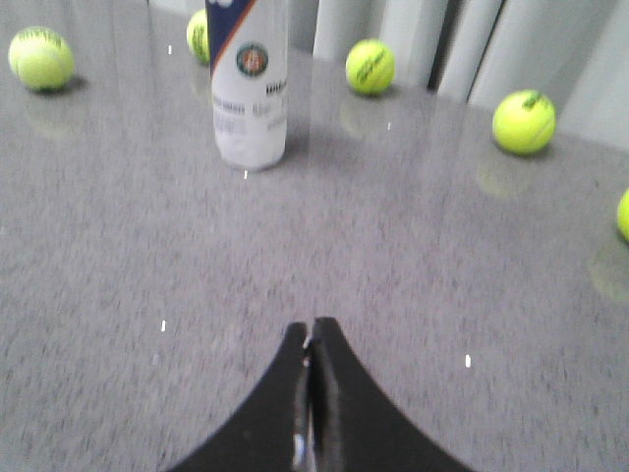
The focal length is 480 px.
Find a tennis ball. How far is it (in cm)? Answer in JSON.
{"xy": [525, 120], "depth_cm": 54.3}
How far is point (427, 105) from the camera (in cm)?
66.3
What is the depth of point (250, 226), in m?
0.43
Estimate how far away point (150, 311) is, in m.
0.34
